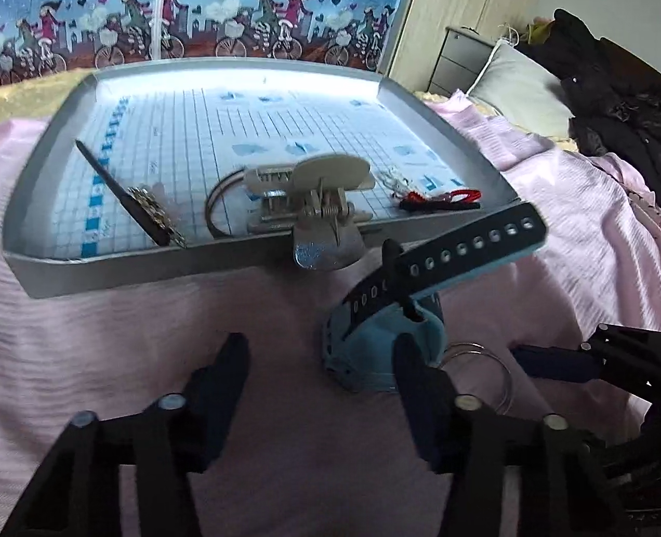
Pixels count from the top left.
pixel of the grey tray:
x=150, y=266
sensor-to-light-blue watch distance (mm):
118
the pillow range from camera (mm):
651
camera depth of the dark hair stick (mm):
132
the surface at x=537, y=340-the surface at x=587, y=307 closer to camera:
surface at x=537, y=340
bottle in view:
No.
